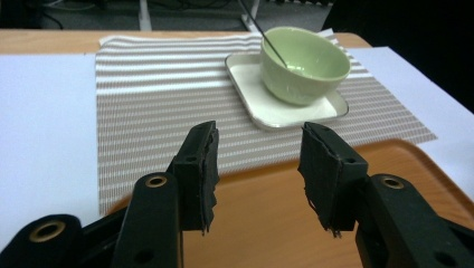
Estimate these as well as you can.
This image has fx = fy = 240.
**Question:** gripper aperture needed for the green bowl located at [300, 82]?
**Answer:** 10.1 cm.

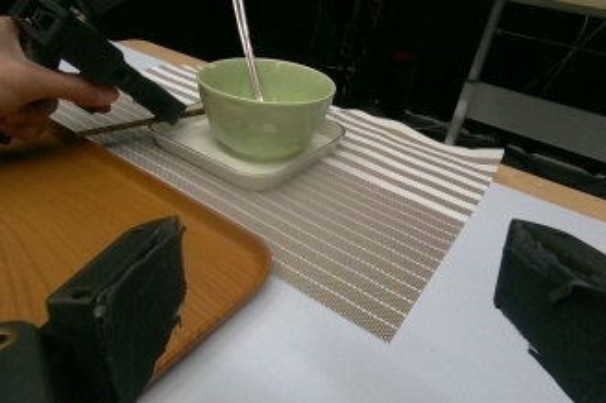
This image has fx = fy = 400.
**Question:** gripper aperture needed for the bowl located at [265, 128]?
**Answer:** 10.3 cm.

